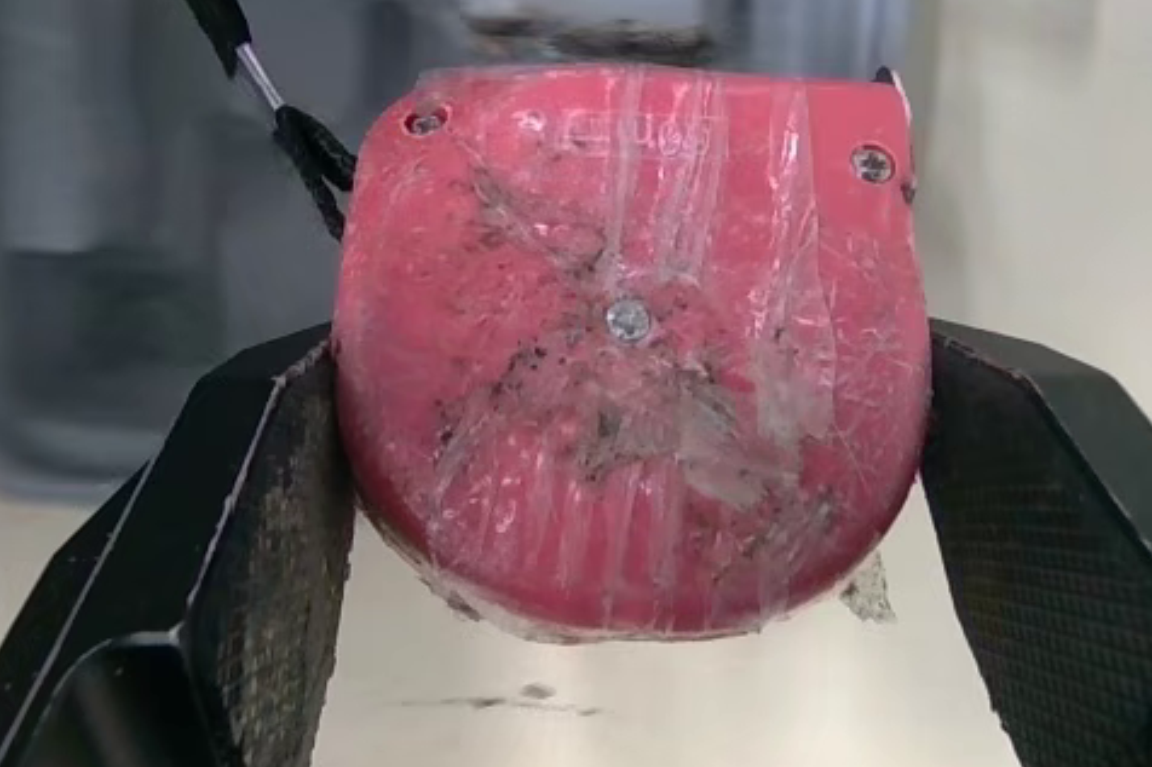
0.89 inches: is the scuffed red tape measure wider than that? Yep
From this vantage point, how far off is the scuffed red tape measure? Estimated at 3.3 inches.
